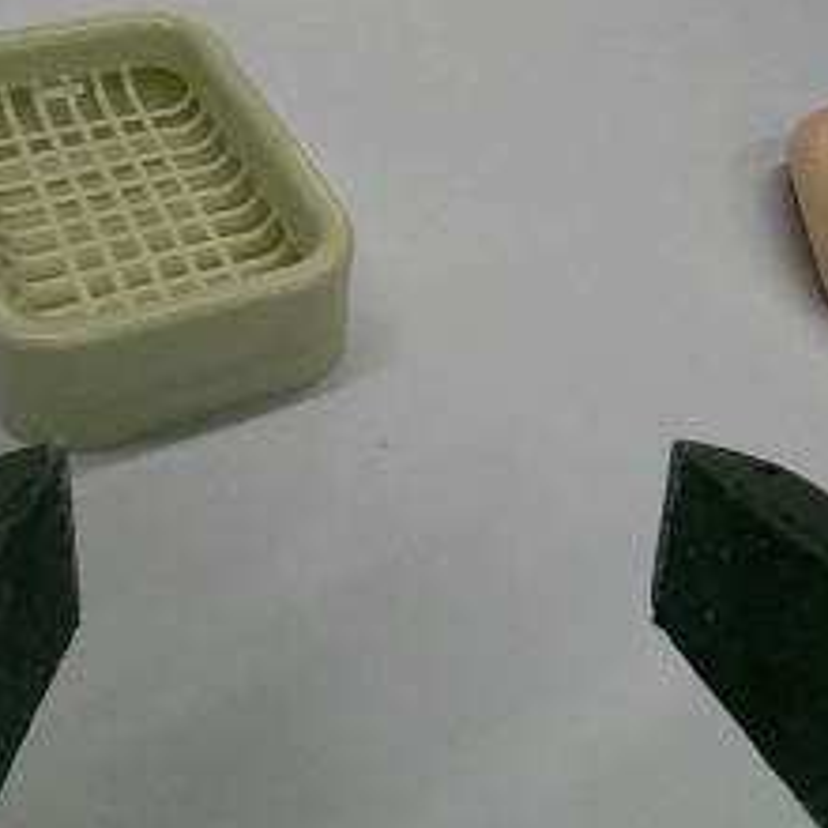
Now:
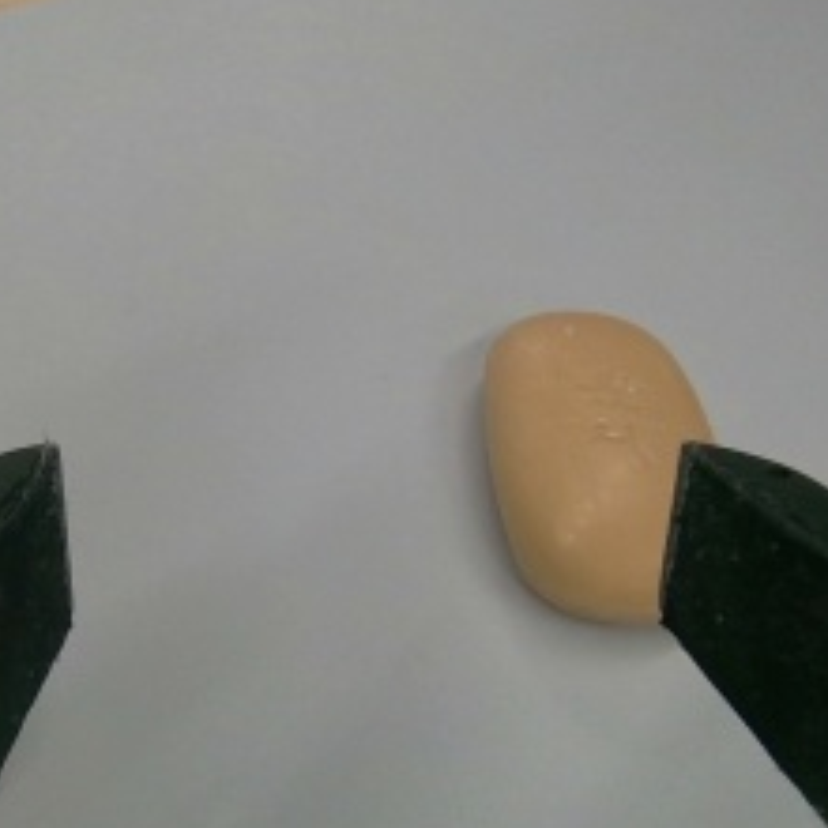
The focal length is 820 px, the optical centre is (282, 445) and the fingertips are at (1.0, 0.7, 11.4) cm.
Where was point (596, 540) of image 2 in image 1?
out of view
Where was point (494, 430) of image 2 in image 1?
[806, 188]
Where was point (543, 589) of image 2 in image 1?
out of view
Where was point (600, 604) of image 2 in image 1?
out of view
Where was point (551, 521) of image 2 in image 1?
out of view
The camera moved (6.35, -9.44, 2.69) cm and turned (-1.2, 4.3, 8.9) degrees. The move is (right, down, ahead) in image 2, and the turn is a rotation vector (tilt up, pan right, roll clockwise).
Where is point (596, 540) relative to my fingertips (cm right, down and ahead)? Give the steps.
Match in image 1: out of view, so can't triangulate
Depth by eye ≈ 18.5 cm
Right of the camera = (x − centre x) × depth ÷ focal length = (596 − 282) × 18.5 ÷ 820 = 7.1 cm
Down from the camera = (y − centre y) × depth ÷ focal length = (540 − 445) × 18.5 ÷ 820 = 2.1 cm
Offset = (right, down, depth) − fingertips = (7.1, 2.1, 18.5) − (1.0, 0.7, 11.4) = (6.1, 1.4, 7.1) cm
Is that point where the fingertips would close? no
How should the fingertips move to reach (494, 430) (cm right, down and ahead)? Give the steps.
Match in image 1: (806, 188)
Lens distortion: small
Without the rotation = (806, 188) rotated by (1.2, -4.3, -8.9) degrees = (682, 109)
Shift in y = 109 − 430 = -321 px
Pixels from centre = 109 − 445 = -336 px
Depth = (focal length × move down − pixels from centre × move ahead) ÷ shift = (820 × (-9.44) − (-336) × 2.69) ÷ (-321) = (-7740.8 − (-903.84)) ÷ (-321) = -6836.96 ÷ (-321) = 21.3 cm
Right of the camera = (x − centre x) × depth ÷ focal length = (494 − 282) × 21.3 ÷ 820 = 5.5 cm
Down from the camera = (y − centre y) × depth ÷ focal length = (430 − 445) × 21.3 ÷ 820 = -0.4 cm
Offset = (right, down, depth) − fingertips = (5.5, -0.4, 21.3) − (1.0, 0.7, 11.4) = (4.5, -1.1, 9.9) cm
Is that point where the fingertips would close? no
